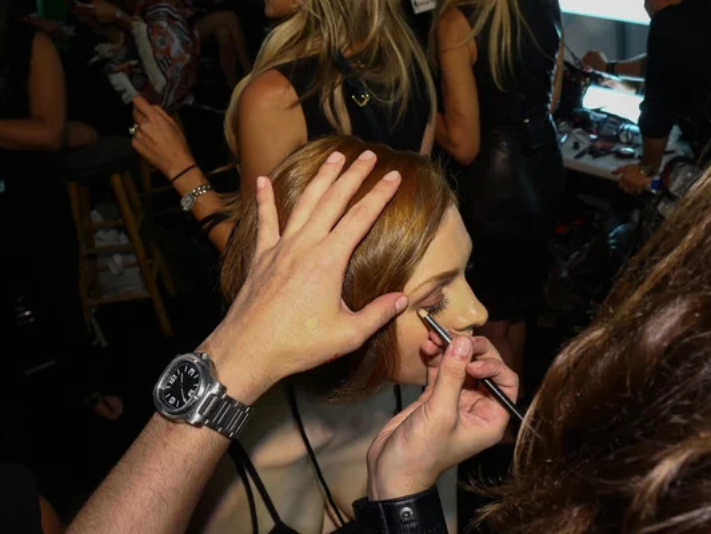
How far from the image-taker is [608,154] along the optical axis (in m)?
2.76

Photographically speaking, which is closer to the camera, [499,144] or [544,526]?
[544,526]

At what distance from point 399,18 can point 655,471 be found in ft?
4.09

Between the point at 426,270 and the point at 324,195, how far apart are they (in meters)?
0.26

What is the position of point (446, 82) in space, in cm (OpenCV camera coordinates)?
(22, -46, 181)

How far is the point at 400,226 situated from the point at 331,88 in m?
0.50

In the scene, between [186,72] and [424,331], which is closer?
[424,331]

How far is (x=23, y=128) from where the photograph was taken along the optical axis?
202 centimetres

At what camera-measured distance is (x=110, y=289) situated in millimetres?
3266

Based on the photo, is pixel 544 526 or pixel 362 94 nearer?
pixel 544 526

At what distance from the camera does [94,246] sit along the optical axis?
10.3 ft

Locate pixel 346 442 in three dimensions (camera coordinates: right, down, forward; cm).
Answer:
(-2, 30, 124)

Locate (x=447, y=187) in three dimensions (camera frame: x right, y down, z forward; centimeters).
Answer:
(14, -12, 111)

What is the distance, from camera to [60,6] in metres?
2.98

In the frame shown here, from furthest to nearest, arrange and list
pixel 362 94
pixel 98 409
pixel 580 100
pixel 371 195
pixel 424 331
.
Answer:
1. pixel 580 100
2. pixel 98 409
3. pixel 362 94
4. pixel 424 331
5. pixel 371 195

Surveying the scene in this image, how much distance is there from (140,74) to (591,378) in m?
3.11

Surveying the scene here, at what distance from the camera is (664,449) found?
52 cm

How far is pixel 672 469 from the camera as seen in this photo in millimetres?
495

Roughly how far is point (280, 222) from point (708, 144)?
1.79 ft

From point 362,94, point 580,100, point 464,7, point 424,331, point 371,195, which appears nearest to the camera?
point 371,195

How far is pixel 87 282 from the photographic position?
122 inches

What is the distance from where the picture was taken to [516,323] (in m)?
2.22

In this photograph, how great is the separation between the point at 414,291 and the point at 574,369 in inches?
16.3
